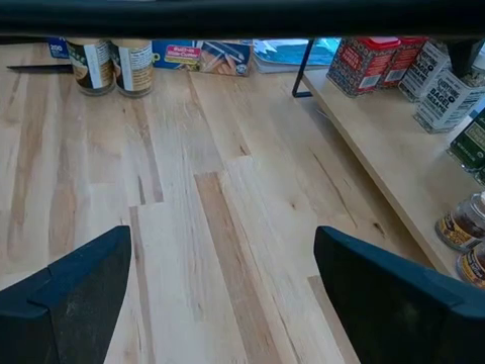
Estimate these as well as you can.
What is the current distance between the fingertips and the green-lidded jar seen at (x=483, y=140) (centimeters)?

Roughly 41.9 centimeters

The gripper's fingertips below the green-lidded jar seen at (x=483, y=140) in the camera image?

Yes

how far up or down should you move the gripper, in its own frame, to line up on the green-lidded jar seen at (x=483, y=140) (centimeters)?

Down: 2.7 centimeters

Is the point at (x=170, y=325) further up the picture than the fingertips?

No

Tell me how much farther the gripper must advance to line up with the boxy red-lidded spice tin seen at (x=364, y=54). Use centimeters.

Roughly 37.1 centimeters

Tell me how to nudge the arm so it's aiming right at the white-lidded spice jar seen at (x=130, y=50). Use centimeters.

Left: 9.9 centimeters and up: 7.1 centimeters

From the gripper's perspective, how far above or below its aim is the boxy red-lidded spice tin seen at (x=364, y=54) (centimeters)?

Up: 6.6 centimeters

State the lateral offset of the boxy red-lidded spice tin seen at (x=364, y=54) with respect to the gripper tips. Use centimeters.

Right: 21.5 centimeters

